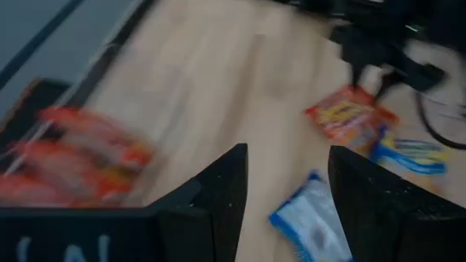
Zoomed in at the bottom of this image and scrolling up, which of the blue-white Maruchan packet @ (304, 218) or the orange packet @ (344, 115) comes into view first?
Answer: the blue-white Maruchan packet
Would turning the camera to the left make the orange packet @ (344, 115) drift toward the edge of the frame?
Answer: yes
